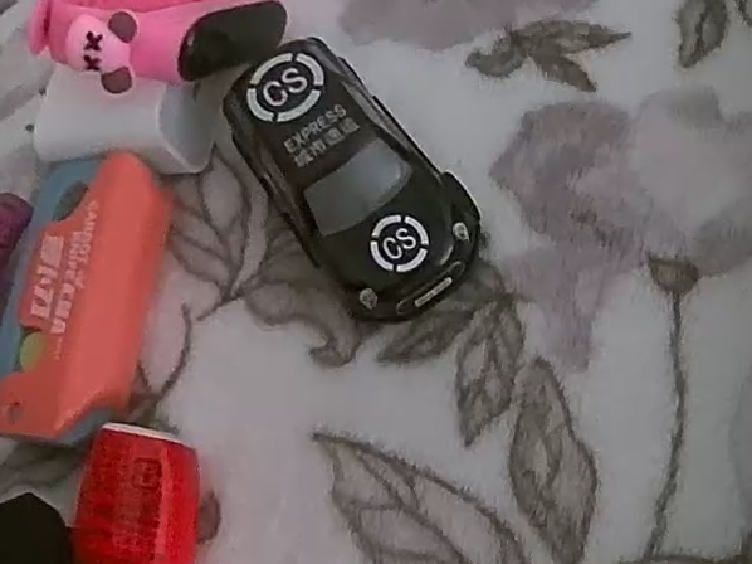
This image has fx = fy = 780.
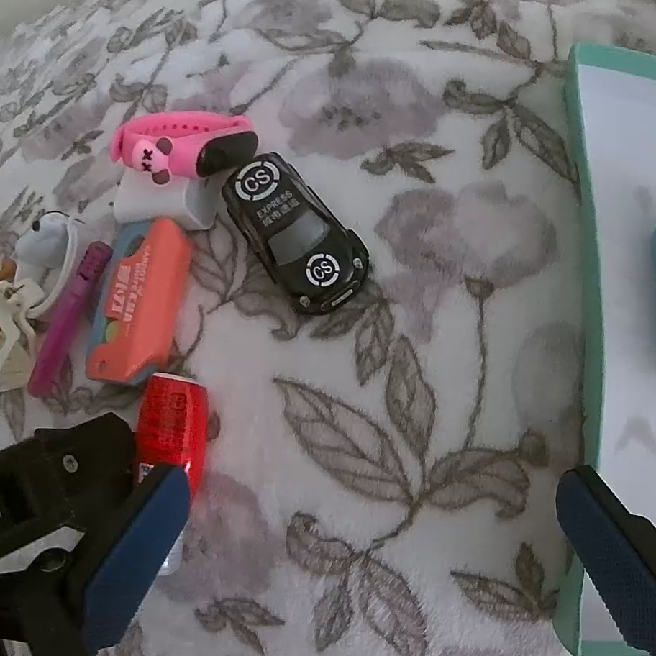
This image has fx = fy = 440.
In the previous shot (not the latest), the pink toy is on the left.
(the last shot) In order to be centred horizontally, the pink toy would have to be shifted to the right.
